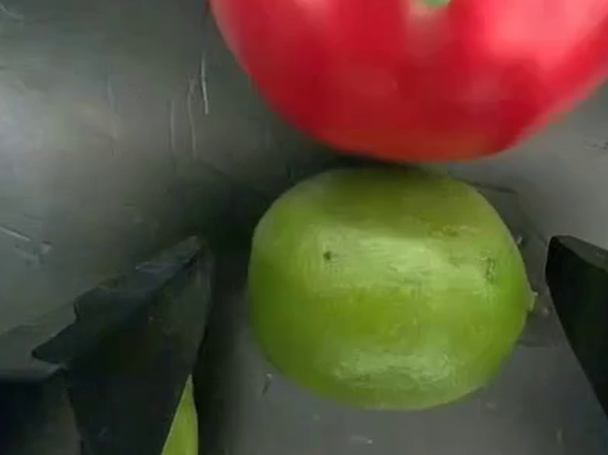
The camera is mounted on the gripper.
Would panning the wrist camera slightly right bring the red pepper located at (418, 74) nearer the image centre?
A. yes B. no
A. yes
If y coordinates were measured upward from the bottom edge of the photo, which of the green lime-like fruit located at (390, 290) or the red pepper located at (418, 74) would have the smaller y?
A. the green lime-like fruit B. the red pepper
A. the green lime-like fruit
